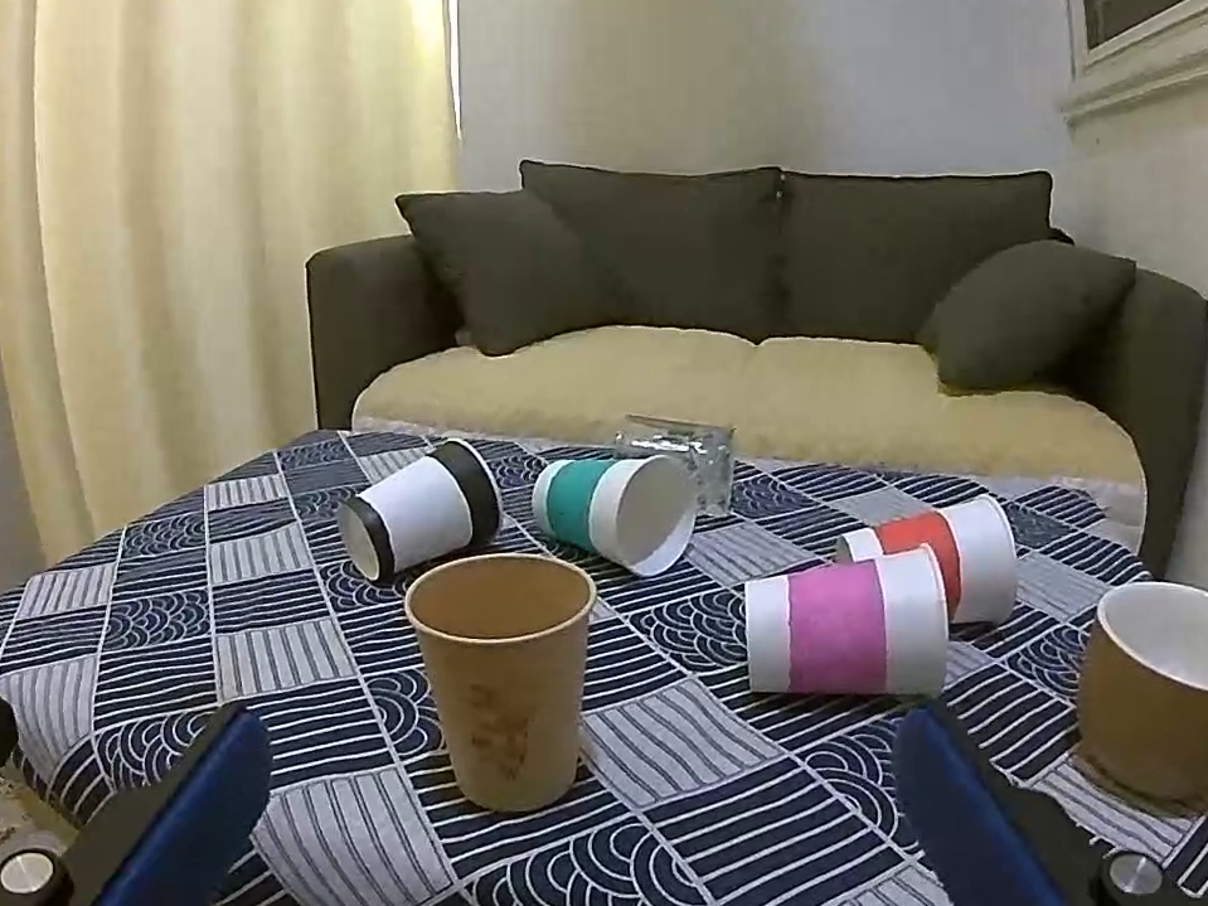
Operator: Split the photo with one vertical cut so the teal-banded cup seen at (631, 513) and the brown mug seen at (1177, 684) land in different parts: is the brown mug in the right or left part?
Robot: right
Operator: If every pixel's x is replaced by image width minus x, does the brown mug then sit to the right or left of the teal-banded cup seen at (631, 513)?
Robot: left
Operator: If someone said the brown mug is nearer the camera than the teal-banded cup seen at (631, 513), would they be wrong or right?
Robot: right
Operator: Does the teal-banded cup seen at (631, 513) fail to be farther from the lens than the brown mug?
Robot: no
